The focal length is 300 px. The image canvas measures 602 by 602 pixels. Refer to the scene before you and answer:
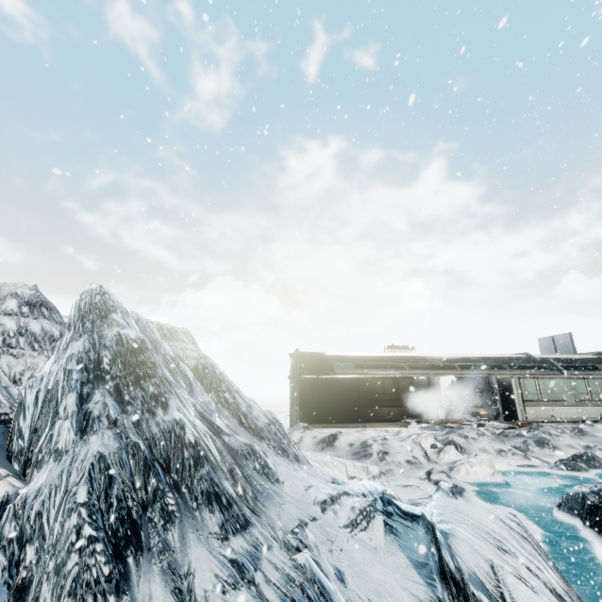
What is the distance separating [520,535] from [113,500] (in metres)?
5.63

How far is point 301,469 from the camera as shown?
6.99 metres

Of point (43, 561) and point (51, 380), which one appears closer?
point (43, 561)

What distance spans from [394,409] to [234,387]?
43.0 ft

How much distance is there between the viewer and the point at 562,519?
768cm

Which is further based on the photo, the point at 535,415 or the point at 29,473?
the point at 535,415

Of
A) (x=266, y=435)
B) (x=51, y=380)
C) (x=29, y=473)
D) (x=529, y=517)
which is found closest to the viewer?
(x=29, y=473)

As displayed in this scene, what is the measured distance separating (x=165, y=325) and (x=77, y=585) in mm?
10500

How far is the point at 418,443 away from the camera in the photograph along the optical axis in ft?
41.9

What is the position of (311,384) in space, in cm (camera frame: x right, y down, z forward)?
(65, 513, 1838)

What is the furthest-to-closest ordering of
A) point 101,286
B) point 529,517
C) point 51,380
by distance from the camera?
point 529,517 > point 101,286 > point 51,380

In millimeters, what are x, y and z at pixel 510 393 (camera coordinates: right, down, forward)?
(13542, 6077, 19569)

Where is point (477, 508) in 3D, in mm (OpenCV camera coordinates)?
(2731, 3211, 4657)

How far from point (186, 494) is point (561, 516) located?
953 cm

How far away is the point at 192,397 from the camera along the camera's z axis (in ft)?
22.1

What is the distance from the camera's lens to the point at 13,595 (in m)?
2.91

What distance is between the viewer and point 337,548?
4362 mm

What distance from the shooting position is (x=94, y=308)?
20.7 feet

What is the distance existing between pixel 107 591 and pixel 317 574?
85.7 inches

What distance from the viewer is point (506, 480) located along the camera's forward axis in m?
10.8

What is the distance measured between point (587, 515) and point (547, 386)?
1595 centimetres

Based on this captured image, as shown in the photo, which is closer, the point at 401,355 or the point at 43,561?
the point at 43,561

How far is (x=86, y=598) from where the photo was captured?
2.81 m
